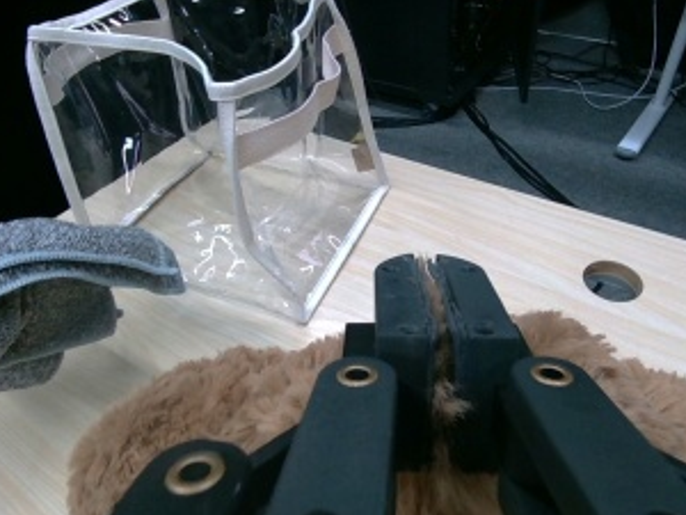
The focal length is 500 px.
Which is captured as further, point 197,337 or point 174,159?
point 174,159

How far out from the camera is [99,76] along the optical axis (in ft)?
1.544

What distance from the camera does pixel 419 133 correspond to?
181.5cm

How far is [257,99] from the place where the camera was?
33.0 centimetres

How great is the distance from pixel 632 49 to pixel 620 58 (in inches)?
2.68

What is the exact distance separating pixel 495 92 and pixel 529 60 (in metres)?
0.346

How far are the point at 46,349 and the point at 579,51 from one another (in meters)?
2.350

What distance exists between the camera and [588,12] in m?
2.020

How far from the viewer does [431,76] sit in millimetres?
1840

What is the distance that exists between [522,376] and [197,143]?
23.75 inches

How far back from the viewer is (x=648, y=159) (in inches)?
61.55

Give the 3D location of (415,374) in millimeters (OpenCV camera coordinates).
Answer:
(12, 19, 80)

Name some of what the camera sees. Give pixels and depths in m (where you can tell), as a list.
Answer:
- grey cloth (24,298): 0.290 m
- clear bag (222,136)
- brown plush bear (629,390)

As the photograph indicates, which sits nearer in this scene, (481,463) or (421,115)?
(481,463)

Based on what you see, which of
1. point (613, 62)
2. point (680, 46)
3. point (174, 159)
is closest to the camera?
point (174, 159)

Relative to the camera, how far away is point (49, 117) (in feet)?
1.412

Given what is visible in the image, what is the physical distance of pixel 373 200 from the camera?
1.723 feet

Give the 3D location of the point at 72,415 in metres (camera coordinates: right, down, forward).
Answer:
(-0.202, 0.118, 0.385)
